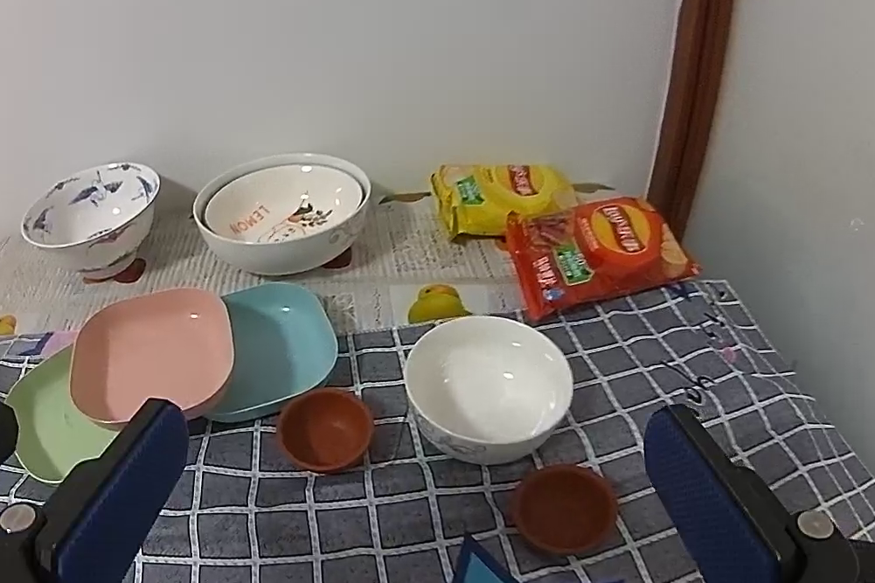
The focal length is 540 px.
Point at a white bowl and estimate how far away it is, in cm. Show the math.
Position in the image: (487, 387)
Edge pixels: (406, 390), (573, 390)
Size in pixels = 573 - 406 = 167 px
Actual size: about 12.3 cm
Depth = focal length * actual size / size in pixels = 540 * 12.3 / 167 = 39.8 cm
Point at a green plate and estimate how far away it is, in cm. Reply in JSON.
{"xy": [57, 426], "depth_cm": 38.5}
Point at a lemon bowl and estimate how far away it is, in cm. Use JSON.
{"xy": [280, 212], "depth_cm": 63.9}
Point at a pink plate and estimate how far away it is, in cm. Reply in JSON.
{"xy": [153, 354], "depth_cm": 41.9}
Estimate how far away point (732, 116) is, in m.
0.611
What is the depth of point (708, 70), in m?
0.620
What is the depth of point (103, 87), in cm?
56.3
